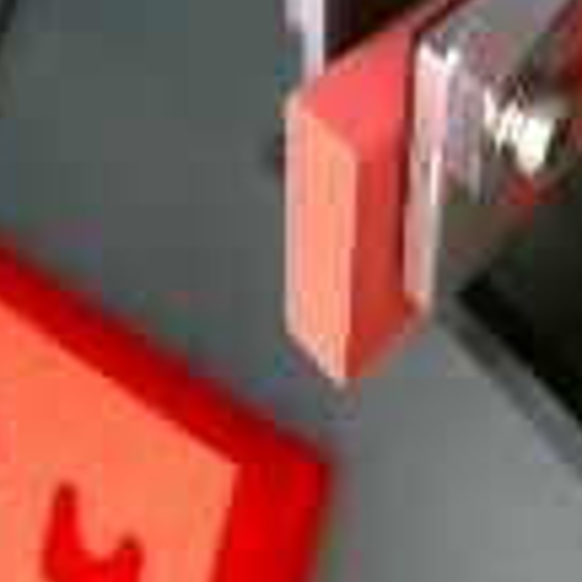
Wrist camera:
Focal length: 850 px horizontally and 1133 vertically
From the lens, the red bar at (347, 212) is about 12 centimetres away.
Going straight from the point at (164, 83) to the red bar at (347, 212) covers 22 centimetres.
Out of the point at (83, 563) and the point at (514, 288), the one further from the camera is the point at (83, 563).
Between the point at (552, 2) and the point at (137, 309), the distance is 25 centimetres.
